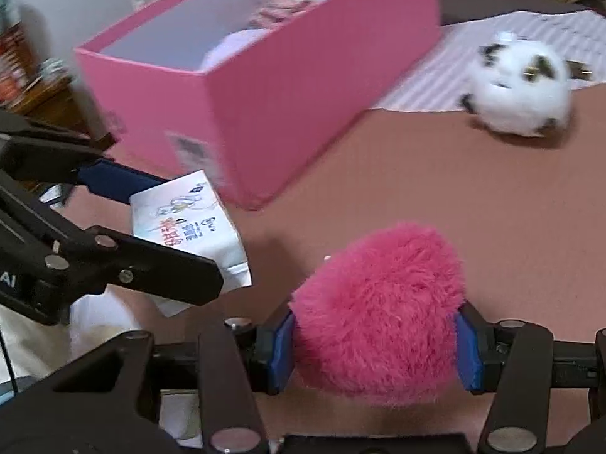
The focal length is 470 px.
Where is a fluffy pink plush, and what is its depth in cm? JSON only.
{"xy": [374, 315], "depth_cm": 12.0}
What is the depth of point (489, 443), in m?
0.056
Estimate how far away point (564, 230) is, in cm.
26.6
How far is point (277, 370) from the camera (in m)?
0.099
